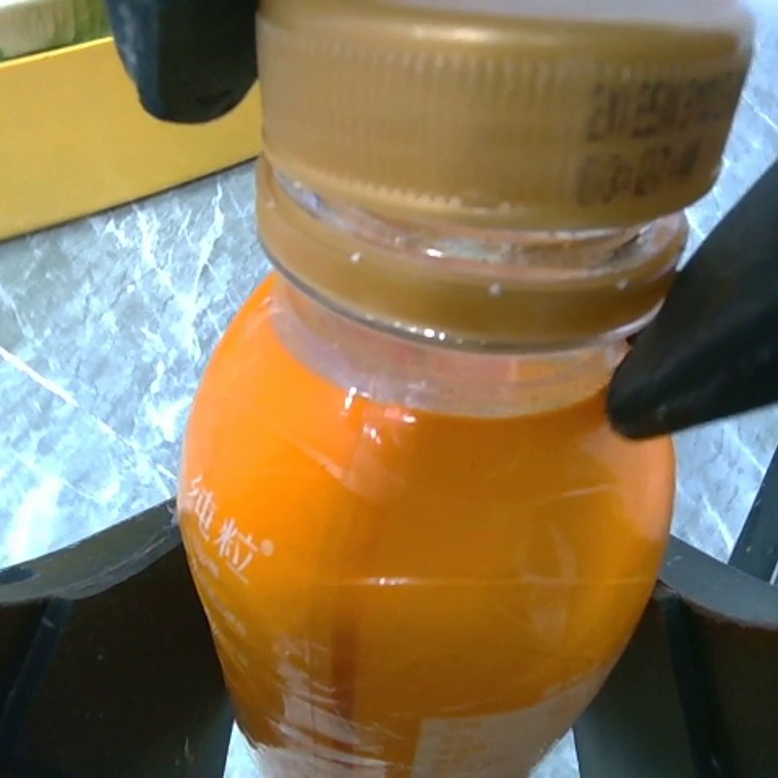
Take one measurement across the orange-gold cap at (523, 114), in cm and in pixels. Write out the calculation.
Real size ≈ 3.8 cm
Edges: (263, 114), (733, 114)
Size in the image = 733 - 263 = 470 px
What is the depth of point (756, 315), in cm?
3.9
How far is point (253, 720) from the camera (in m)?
0.087
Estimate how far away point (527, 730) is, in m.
0.081
